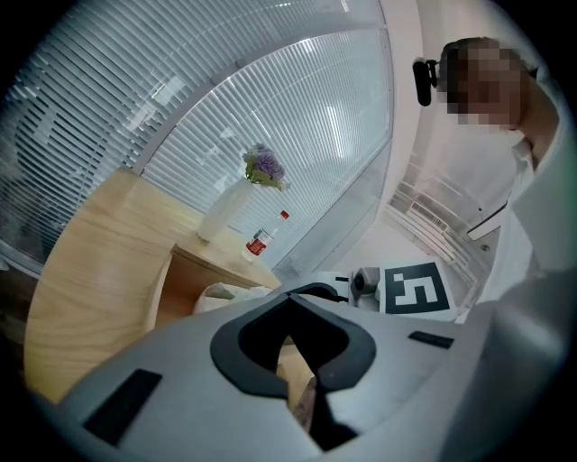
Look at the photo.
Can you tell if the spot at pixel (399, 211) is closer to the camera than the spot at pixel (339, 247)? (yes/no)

No.

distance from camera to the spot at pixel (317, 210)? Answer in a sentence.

In this image, the depth of the spot at pixel (317, 210) is roughly 106 cm.

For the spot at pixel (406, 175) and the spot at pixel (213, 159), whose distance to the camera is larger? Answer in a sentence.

Comparing the spot at pixel (213, 159) and the spot at pixel (406, 175), the more distant object is the spot at pixel (406, 175).

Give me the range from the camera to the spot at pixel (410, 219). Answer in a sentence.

Looking through the camera, the spot at pixel (410, 219) is about 231 cm away.

